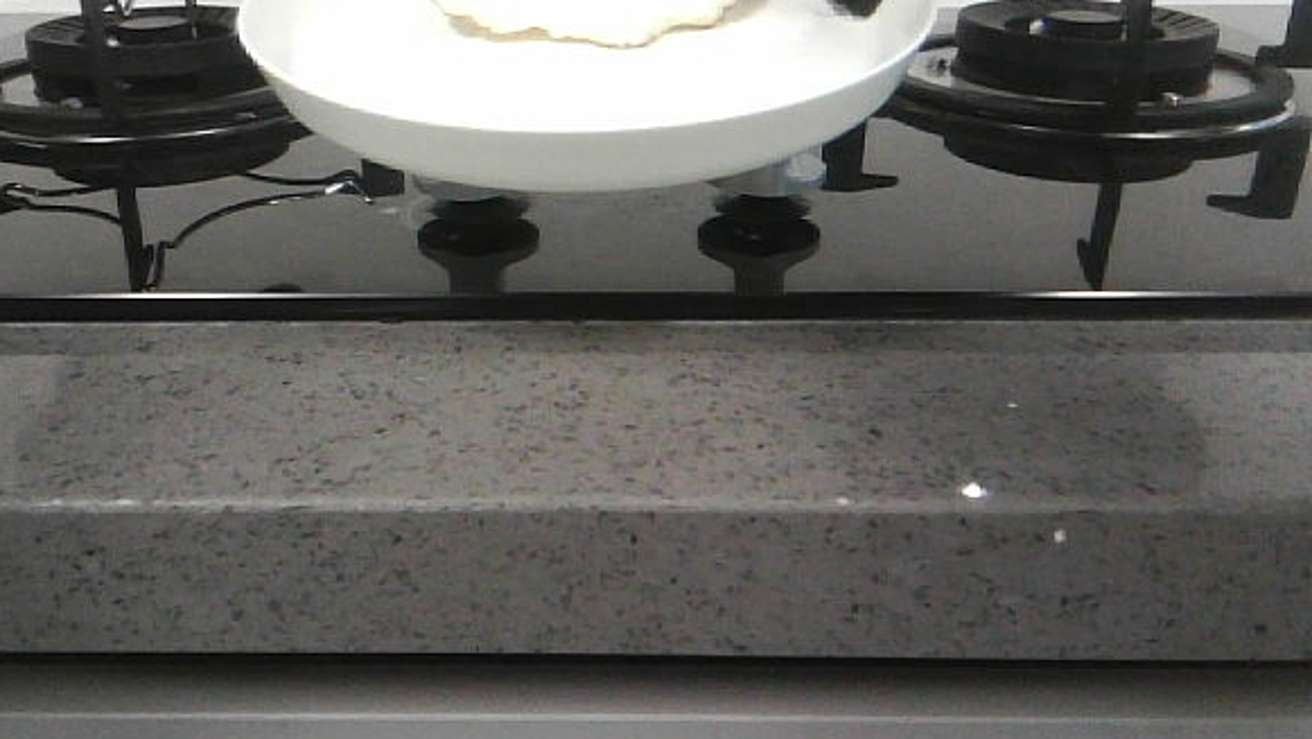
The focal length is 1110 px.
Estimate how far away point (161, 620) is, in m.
0.244
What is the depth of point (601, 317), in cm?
31.0
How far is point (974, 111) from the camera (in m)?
0.463
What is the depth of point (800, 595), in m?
0.239
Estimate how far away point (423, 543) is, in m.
0.234
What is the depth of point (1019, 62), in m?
0.478
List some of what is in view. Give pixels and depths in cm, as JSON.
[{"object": "white round plate", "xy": [339, 19], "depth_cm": 33.9}, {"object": "black glass gas cooktop", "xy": [942, 247], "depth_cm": 48.6}]
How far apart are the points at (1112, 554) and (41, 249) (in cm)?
83.7
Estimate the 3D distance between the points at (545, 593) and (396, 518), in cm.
3.6
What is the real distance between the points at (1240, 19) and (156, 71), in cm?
71.4
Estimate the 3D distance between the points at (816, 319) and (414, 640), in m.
0.138
